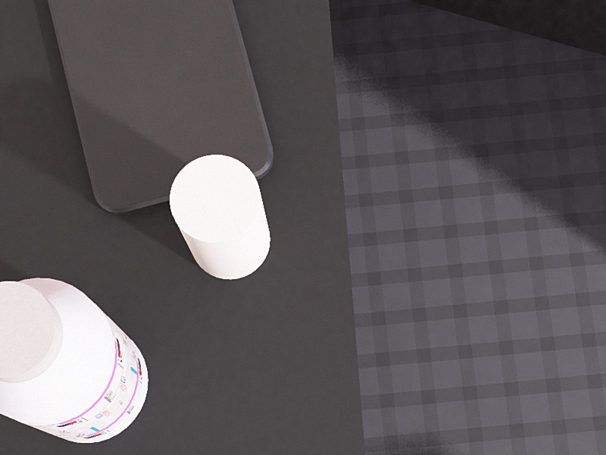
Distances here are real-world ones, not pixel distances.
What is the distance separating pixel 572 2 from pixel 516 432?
9.49 inches

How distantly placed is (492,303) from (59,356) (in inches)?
15.03

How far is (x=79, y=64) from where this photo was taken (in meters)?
0.558

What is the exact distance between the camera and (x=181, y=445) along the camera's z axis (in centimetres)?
52.7

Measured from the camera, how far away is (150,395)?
1.747 feet

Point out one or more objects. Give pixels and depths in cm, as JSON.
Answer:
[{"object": "cylinder", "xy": [221, 215], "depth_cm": 48.0}]

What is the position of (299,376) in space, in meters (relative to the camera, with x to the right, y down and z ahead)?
(-0.001, 0.060, 0.533)

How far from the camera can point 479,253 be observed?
75.9 cm

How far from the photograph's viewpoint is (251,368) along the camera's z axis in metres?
0.534

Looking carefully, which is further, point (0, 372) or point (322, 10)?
point (322, 10)

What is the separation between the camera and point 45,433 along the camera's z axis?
530 millimetres

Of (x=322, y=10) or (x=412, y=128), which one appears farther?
(x=412, y=128)

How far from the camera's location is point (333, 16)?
0.797 metres

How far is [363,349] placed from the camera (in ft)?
2.455

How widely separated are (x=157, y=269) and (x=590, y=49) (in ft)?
1.156

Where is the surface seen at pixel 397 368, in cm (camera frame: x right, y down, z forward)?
(5.3, 8.0, 74.5)

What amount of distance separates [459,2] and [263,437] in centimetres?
34.6

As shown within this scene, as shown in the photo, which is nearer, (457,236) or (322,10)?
(322,10)
